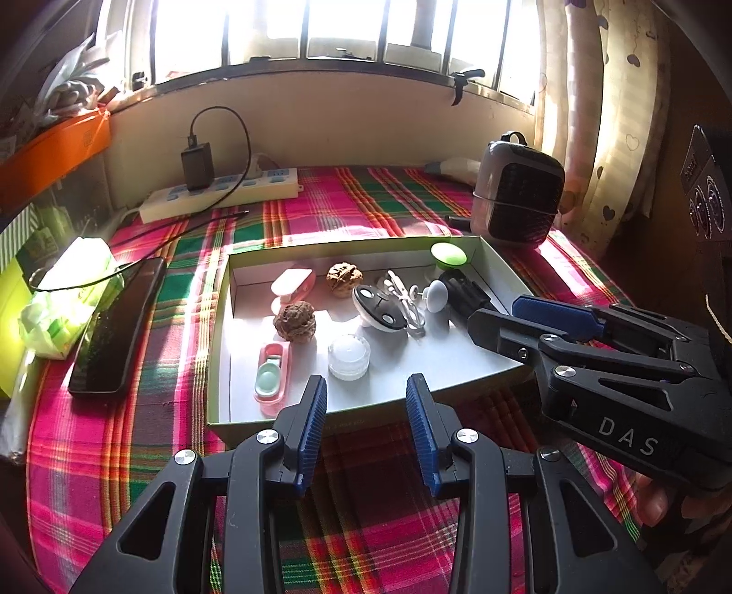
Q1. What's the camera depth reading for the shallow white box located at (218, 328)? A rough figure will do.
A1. ~6 in

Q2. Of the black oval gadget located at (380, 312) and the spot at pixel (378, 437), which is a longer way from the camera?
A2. the black oval gadget located at (380, 312)

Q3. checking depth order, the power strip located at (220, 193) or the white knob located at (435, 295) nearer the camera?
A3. the white knob

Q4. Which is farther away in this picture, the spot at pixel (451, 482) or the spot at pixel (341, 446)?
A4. the spot at pixel (341, 446)

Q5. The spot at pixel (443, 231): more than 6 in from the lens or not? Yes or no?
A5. yes

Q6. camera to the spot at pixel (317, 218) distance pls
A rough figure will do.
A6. ~13 in

